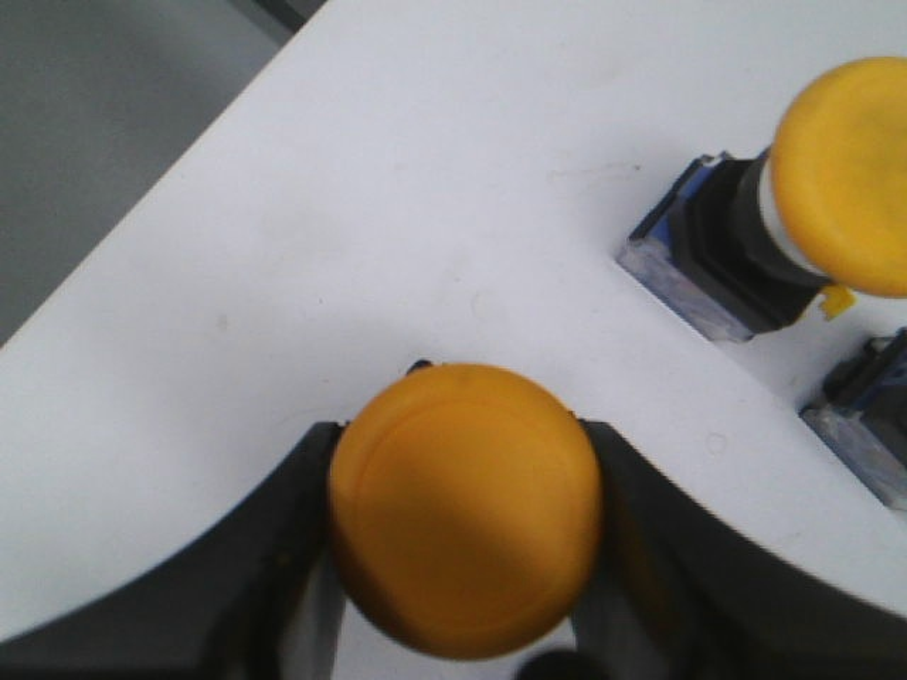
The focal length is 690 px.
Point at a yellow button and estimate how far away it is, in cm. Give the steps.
Pixel: (468, 480)
Endpoints: (330, 511), (601, 511)
Span in pixels = 601 - 330 = 271 px
True span ≈ 3.8 cm
Distance from the camera = focal length * true span / span in pixels = 690 * 3.8 / 271 = 9.7 cm
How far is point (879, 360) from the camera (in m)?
0.16
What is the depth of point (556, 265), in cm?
17.9
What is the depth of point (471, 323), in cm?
17.5
